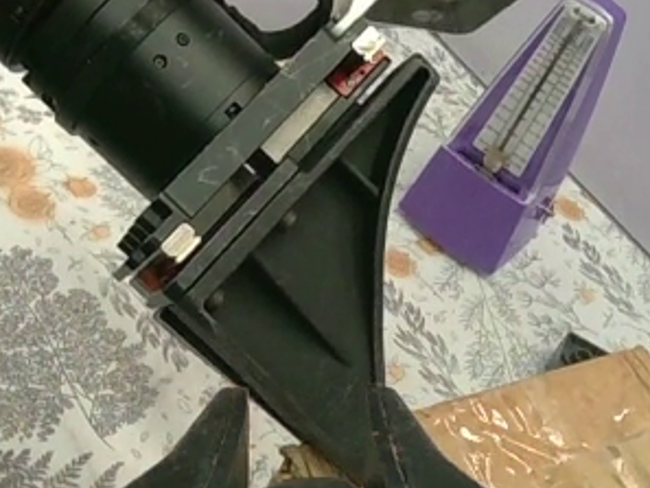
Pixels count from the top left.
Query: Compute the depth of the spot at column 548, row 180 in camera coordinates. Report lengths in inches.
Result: 25.5
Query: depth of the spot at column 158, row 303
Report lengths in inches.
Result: 9.0
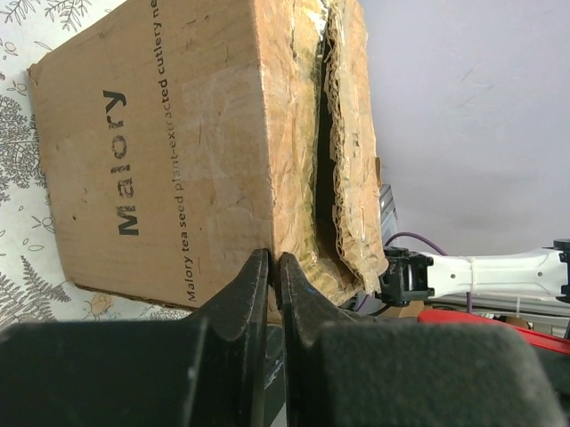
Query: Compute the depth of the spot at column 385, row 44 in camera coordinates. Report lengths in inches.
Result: 26.3
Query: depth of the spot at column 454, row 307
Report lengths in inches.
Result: 31.5
